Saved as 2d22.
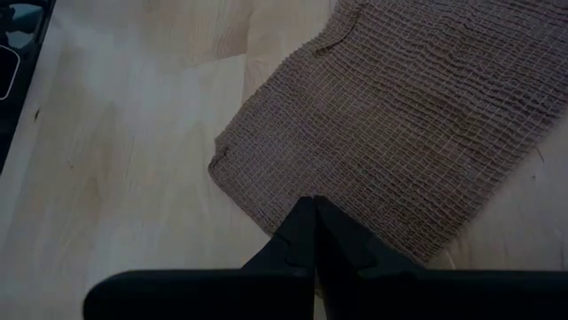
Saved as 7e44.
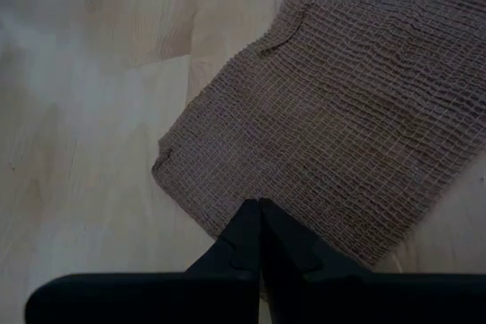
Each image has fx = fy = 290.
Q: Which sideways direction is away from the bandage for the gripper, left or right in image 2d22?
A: left
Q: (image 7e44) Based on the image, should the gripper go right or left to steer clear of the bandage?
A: left
